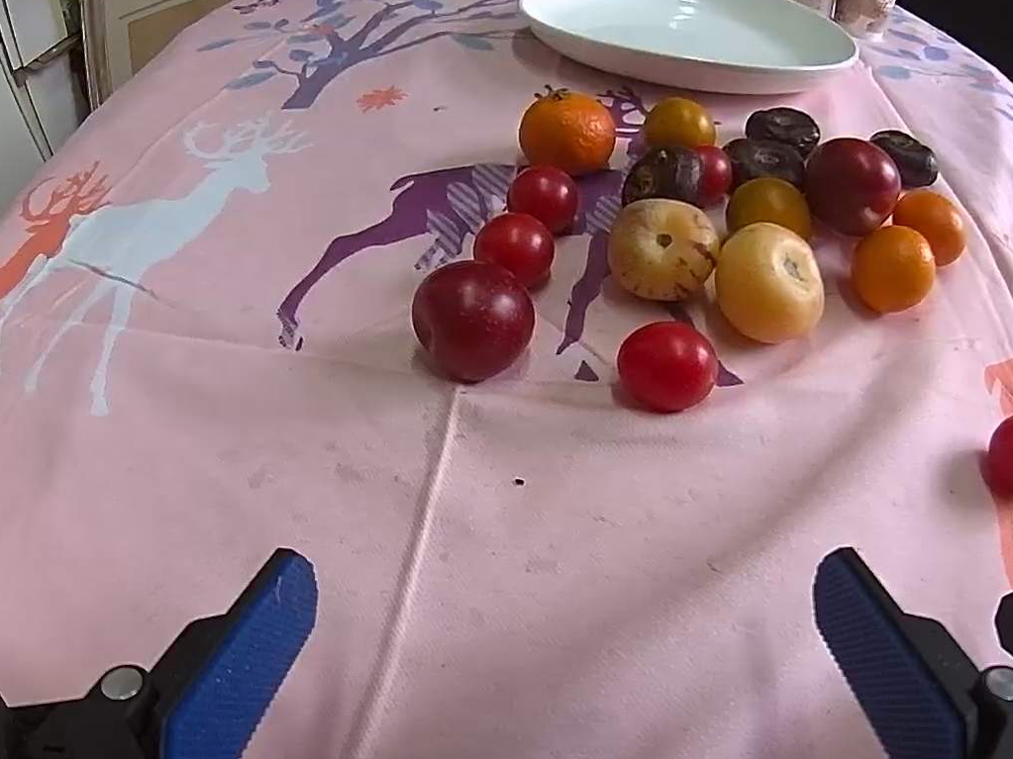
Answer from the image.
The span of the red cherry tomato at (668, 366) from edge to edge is 30 millimeters.
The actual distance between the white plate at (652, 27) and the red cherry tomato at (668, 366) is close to 376 millimeters.
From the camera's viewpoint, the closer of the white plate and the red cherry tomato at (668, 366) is the red cherry tomato.
